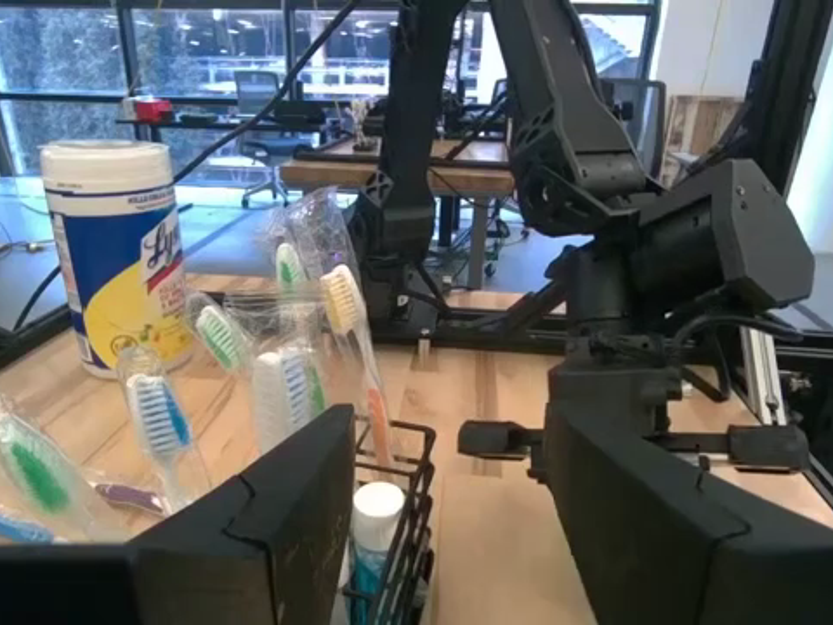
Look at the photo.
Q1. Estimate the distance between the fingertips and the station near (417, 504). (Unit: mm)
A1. 182

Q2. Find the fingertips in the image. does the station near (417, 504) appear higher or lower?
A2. lower

